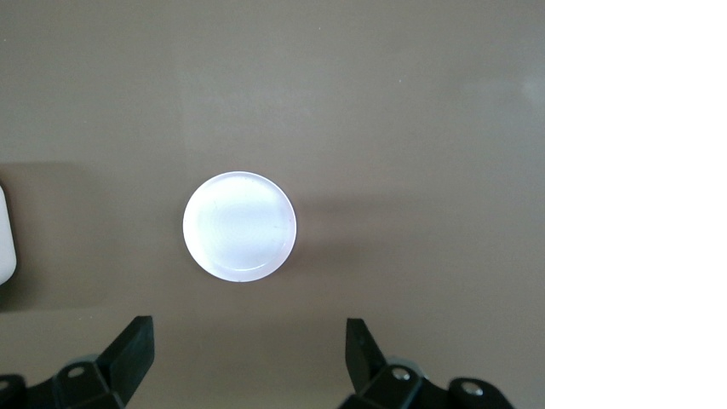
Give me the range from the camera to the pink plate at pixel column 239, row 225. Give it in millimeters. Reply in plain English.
The pink plate at pixel column 239, row 225 lies at roughly 553 mm from the camera.
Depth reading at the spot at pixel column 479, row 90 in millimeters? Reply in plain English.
Relative to the camera, the spot at pixel column 479, row 90 sits at a depth of 520 mm.
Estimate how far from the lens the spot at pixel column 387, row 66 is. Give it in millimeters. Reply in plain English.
The z-distance from the camera to the spot at pixel column 387, row 66 is 514 mm.
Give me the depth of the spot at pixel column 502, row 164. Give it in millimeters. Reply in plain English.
Relative to the camera, the spot at pixel column 502, row 164 sits at a depth of 540 mm.
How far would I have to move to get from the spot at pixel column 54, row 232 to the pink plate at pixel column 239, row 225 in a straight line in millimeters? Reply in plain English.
In the real scene, the spot at pixel column 54, row 232 and the pink plate at pixel column 239, row 225 are separated by 319 mm, point to point.
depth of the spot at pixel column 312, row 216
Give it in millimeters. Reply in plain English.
From the viewpoint of this photo, the spot at pixel column 312, row 216 is 554 mm away.
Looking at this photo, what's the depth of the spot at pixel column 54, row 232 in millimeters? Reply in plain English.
The camera is separated from the spot at pixel column 54, row 232 by 558 mm.
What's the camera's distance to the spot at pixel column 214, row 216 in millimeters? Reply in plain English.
In this image, the depth of the spot at pixel column 214, row 216 is roughly 550 mm.
